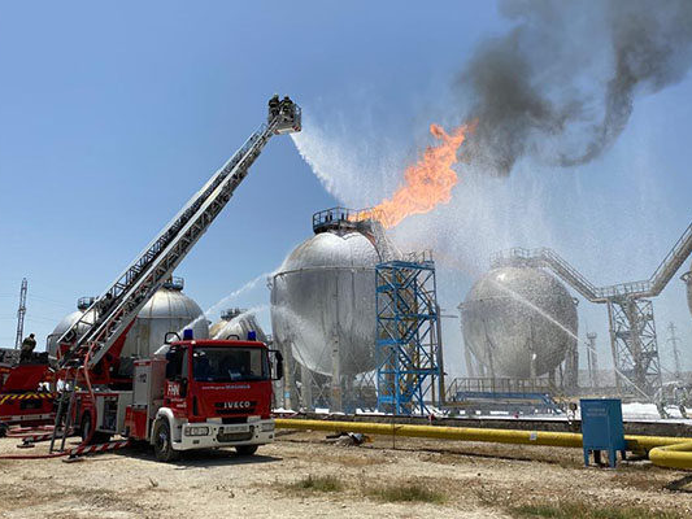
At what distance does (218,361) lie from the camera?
45.3 ft

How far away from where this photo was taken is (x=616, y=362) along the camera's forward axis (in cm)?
4406

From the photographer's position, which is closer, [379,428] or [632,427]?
[632,427]

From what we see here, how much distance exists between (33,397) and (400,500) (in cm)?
2026

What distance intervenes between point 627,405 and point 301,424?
24656mm

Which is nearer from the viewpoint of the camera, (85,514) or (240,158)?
(85,514)

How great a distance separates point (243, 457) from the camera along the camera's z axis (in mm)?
14420

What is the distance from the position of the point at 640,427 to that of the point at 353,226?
25.0m

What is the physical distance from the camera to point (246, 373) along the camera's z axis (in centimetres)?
1410

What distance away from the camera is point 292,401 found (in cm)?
3640

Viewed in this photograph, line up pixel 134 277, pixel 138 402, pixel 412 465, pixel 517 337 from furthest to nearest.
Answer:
pixel 517 337 > pixel 134 277 > pixel 138 402 > pixel 412 465

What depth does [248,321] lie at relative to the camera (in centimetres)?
5361

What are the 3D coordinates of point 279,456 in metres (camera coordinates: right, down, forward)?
(-1.72, 5.13, 14.76)

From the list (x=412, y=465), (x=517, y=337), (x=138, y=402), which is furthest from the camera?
(x=517, y=337)

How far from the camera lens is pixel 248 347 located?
14.4 m

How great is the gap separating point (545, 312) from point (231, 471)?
3413 centimetres

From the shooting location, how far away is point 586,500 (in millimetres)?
8224

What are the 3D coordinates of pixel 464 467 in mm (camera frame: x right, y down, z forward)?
(2563, 4519, 12154)

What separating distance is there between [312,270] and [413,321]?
715 centimetres

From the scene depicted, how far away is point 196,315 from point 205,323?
5.13 ft

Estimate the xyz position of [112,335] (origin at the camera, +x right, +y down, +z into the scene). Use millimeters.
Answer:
(-7522, 2449, 18407)

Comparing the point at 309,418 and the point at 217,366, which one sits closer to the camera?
the point at 217,366

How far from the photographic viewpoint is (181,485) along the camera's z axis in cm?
1044
